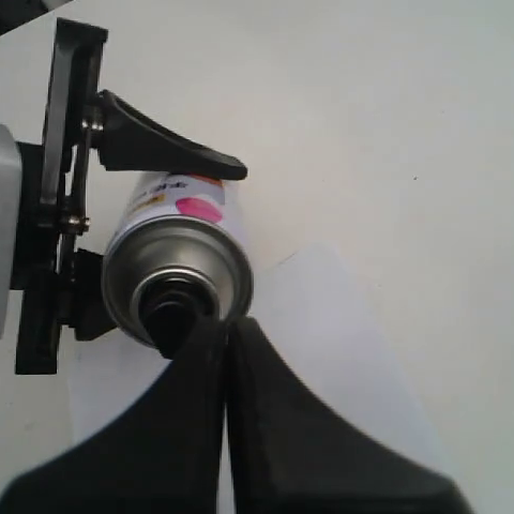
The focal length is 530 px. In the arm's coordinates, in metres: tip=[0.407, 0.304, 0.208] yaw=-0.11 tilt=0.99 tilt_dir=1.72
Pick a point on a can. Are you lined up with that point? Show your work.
Can: at (175, 261)
Spot straight below the gripper: (353, 506)
Offset right in the image ≈ -0.030 m
Offset up in the image ≈ 0.057 m
Image right, in the arm's axes = (cos(yaw), sin(yaw)) = (cos(-0.11), sin(-0.11)) = (0.994, -0.110)
Image up, in the arm's axes = (-sin(yaw), cos(yaw)) = (0.110, 0.994)
Move = offset right * image right + offset up * image up = -0.030 * (0.994, -0.110) + 0.057 * (0.110, 0.994) = (-0.024, 0.060) m
Goal = tip + move = (0.407, 0.304) + (-0.024, 0.060) = (0.383, 0.364) m
Distance to move = sqrt((-0.024)^2 + 0.060^2) = 0.065 m
Lined up (within 0.02 m)? 0.065 >= 0.02, so no
